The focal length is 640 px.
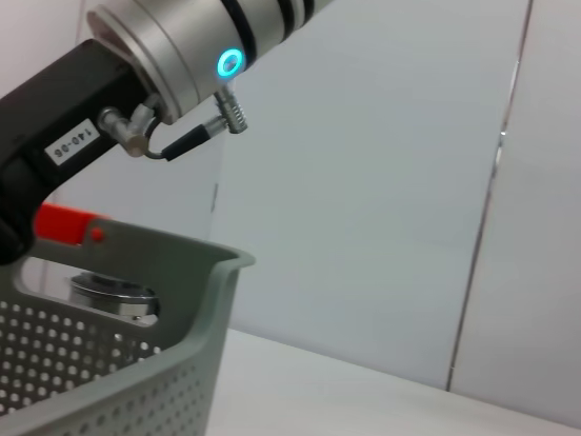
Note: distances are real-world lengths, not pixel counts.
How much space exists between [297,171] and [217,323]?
25.11 inches

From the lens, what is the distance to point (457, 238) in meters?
0.875

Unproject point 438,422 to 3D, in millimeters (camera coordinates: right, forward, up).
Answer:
(167, 731, -232)

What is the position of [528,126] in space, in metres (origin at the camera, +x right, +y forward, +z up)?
(0.307, 0.846, 0.117)

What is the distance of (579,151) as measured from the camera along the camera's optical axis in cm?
82.6

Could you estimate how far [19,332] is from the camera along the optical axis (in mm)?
435

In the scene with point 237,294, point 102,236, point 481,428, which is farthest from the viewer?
point 237,294

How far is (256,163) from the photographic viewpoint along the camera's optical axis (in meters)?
0.965

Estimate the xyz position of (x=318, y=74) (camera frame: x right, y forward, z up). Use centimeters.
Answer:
(4.0, 93.5, 20.8)

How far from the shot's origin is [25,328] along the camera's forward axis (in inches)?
17.15

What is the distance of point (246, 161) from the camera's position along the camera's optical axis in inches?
38.19

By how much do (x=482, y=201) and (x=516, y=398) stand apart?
0.260m

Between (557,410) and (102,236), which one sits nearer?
(102,236)

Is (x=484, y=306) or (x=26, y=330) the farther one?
(x=484, y=306)

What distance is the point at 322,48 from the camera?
932 mm

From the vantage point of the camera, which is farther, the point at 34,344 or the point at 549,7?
the point at 549,7

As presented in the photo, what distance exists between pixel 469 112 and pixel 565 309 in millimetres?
282

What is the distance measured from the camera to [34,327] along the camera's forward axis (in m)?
0.433

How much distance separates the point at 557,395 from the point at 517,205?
9.69 inches

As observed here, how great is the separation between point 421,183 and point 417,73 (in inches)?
5.98

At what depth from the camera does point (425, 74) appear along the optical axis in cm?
88.9

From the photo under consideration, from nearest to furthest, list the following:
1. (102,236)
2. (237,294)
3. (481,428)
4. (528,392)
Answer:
(102,236)
(481,428)
(528,392)
(237,294)

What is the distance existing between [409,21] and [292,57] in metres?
0.172
